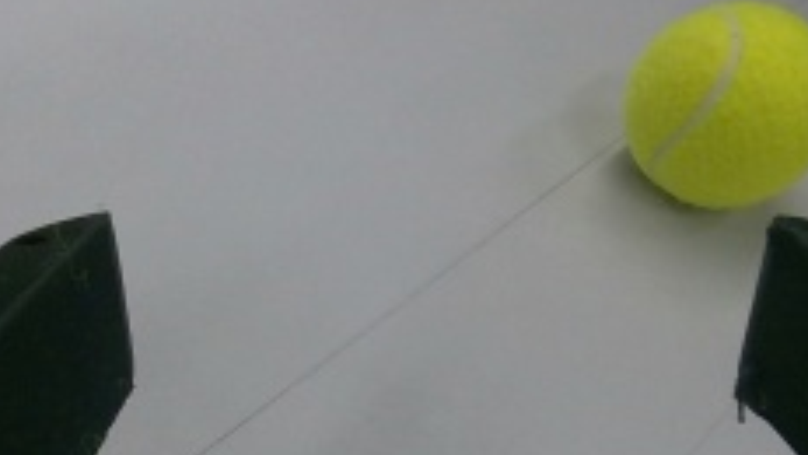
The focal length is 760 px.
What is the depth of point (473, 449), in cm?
20.7
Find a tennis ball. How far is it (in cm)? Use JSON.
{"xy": [736, 75], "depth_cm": 22.6}
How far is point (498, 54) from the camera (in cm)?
31.7
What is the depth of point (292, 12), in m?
0.322
